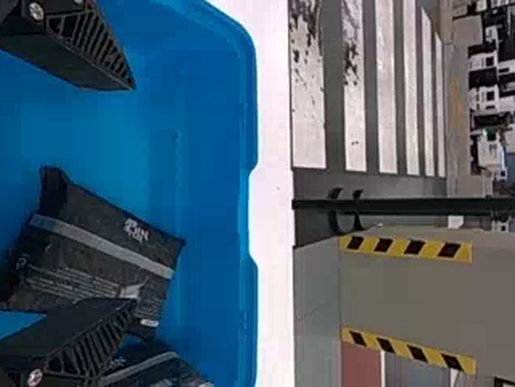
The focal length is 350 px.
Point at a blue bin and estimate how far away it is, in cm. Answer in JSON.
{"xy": [153, 144], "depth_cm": 31.1}
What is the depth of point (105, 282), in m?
0.259
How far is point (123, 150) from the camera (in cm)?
28.9
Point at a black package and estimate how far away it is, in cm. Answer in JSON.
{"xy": [89, 253], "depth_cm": 24.9}
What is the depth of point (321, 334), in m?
2.154
